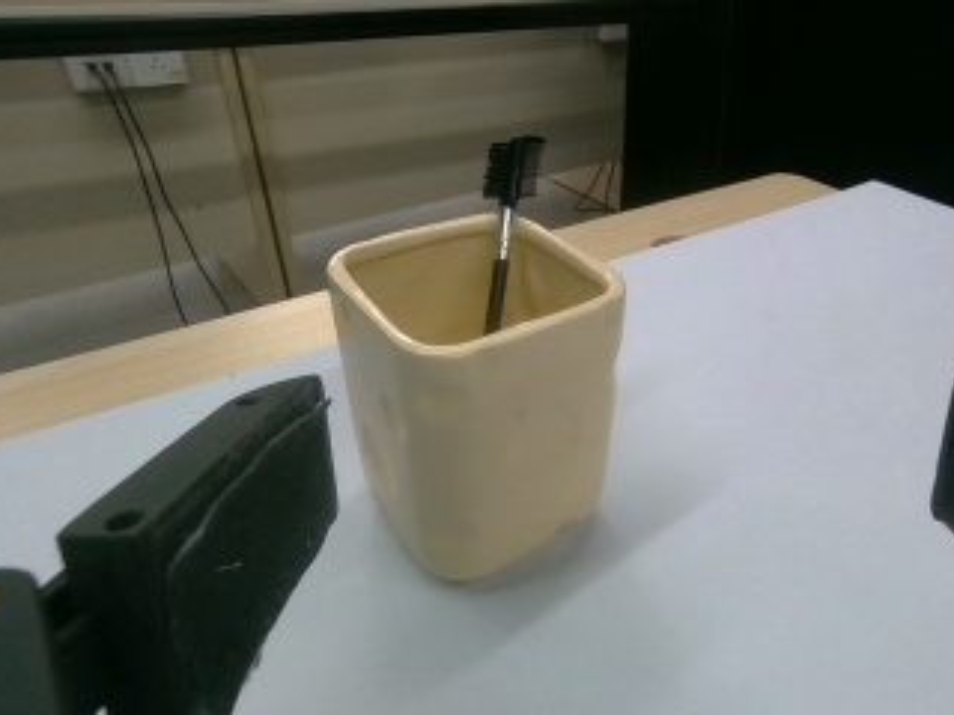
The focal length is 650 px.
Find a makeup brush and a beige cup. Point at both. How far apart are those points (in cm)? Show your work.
Makeup brush: pixel (511, 156), depth ≈ 24.7 cm
Beige cup: pixel (481, 409), depth ≈ 19.1 cm
Gap in the image plane ≈ 9.2 cm
Depth gap = 24.7 − 19.1 = 5.6 cm
Total distance = √(gap in the image plane² + depth gap²) = √(9.2² + 5.6²) = 10.8 cm
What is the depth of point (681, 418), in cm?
32.8
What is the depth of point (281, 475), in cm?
7.8
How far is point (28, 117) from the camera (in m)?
1.027
